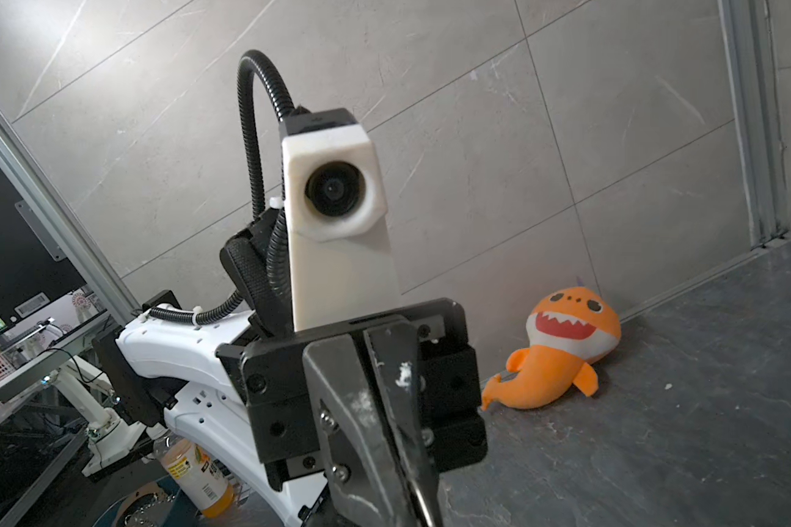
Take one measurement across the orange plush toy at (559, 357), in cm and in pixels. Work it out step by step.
Real span ~ 18.5 cm
Opposite edges: (528, 408), (598, 296)
Apparent span = sqrt((598 - 528)**2 + (408 - 296)**2) = 132 px
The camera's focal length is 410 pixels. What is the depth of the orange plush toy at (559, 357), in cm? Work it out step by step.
Depth = focal length * real span / apparent span = 410 * 18.5 / 132 = 57.5 cm
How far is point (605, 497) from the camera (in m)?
0.451
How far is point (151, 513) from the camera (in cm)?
78.2
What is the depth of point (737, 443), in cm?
43.3
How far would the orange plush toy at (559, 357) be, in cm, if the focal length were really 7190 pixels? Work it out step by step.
Depth = focal length * real span / apparent span = 7190 * 18.5 / 132 = 1007.7 cm
